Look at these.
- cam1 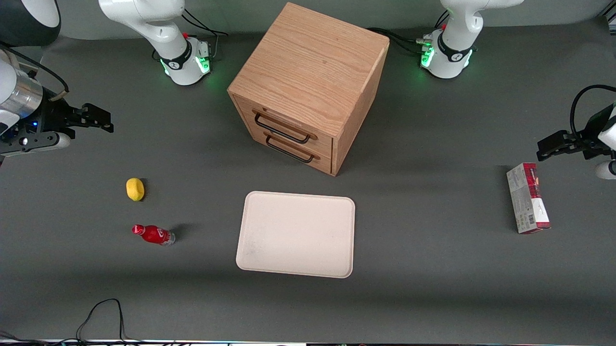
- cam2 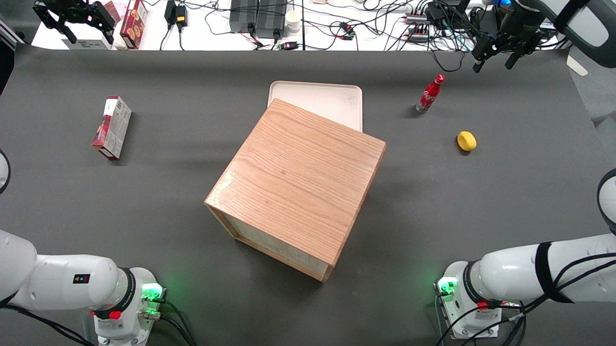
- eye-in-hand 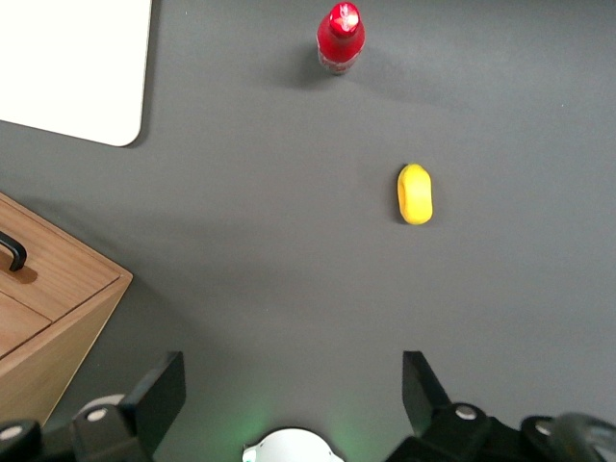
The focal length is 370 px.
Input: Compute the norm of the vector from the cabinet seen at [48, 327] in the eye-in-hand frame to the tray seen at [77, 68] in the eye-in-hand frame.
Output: ~35 cm
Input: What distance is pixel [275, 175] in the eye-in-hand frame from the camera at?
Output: ~54 cm
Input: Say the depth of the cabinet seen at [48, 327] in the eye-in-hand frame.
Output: ~42 cm
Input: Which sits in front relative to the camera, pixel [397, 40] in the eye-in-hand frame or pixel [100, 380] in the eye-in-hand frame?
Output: Pixel [397, 40] in the eye-in-hand frame
